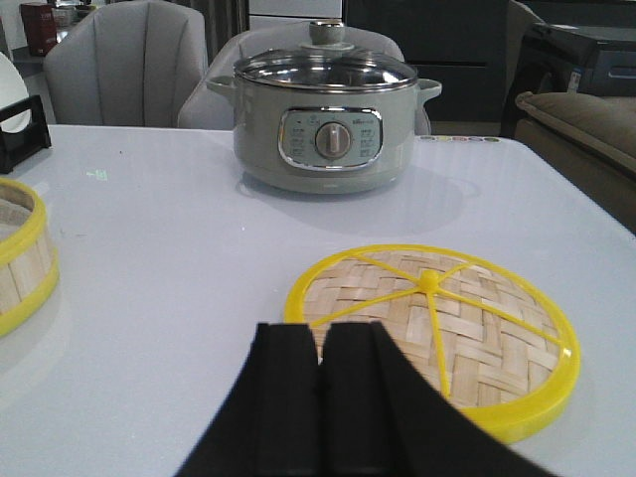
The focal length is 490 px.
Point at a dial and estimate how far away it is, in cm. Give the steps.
Position in the image: (332, 136)
Edges: (315, 140), (351, 140)
Size in pixels = 351 − 315 = 36 px
Physical size ≈ 4.1 cm
Distance = focal length × physical size ÷ size in pixels = 490 × 4.1 ÷ 36 = 55.8 cm
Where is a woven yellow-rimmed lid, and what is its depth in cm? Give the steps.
Position in the image: (487, 338)
Edges: (316, 264), (572, 388)
Size in pixels = √((572 − 316)² + (388 − 264)²) = 284 px
Physical size ≈ 21.7 cm
Distance = focal length × physical size ÷ size in pixels = 490 × 21.7 ÷ 284 = 37.4 cm
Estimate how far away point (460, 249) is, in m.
0.518
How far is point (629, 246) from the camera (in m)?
0.537
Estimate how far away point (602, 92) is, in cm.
169.3
